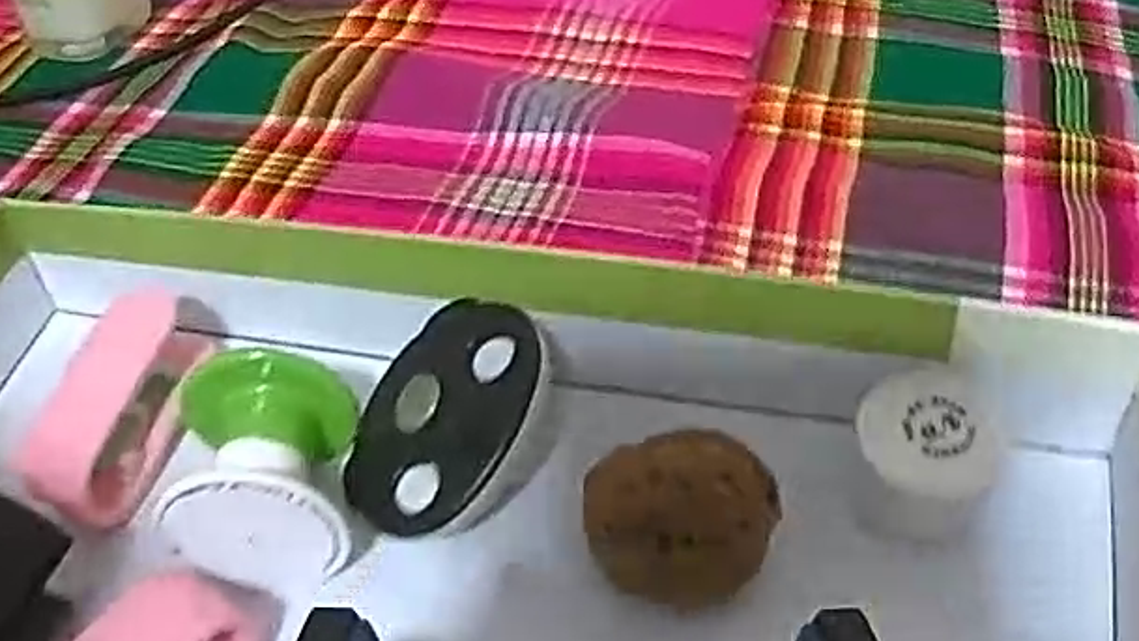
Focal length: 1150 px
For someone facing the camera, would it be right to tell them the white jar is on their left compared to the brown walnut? yes
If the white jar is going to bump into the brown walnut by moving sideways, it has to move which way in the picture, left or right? left
